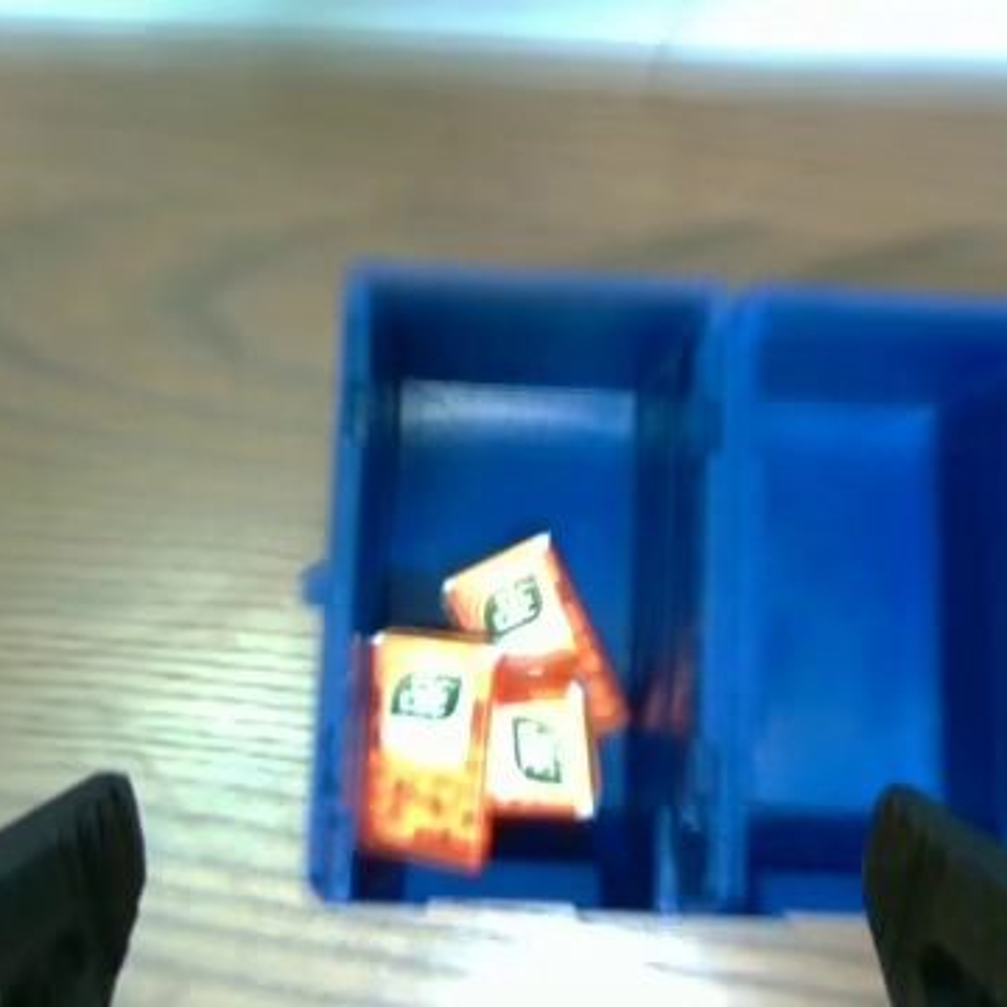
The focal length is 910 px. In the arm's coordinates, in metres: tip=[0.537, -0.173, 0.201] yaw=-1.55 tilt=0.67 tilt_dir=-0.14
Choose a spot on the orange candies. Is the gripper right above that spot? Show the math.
Orange candies: at (504, 734)
Where the gripper would land: (449, 744)
Gap right in the image ≈ 0.016 m
Gap up in the image ≈ 0.003 m
Image right, in the arm's axes = (cos(yaw), sin(yaw)) = (cos(-1.55), sin(-1.55)) = (0.021, -1.000)
Image up, in the arm's axes = (-sin(yaw), cos(yaw)) = (1.000, 0.021)
Move = gap right * image right + gap up * image up = 0.016 * (0.021, -1.000) + 0.003 * (1.000, 0.021) = (0.003, -0.016) m
Target = tip + move = (0.537, -0.173) + (0.003, -0.016) = (0.540, -0.189) m
Length of the move = sqrt(0.003^2 + (-0.016)^2) = 0.016 m
Lined up (within 0.02 m)? 0.016 < 0.02, so yes
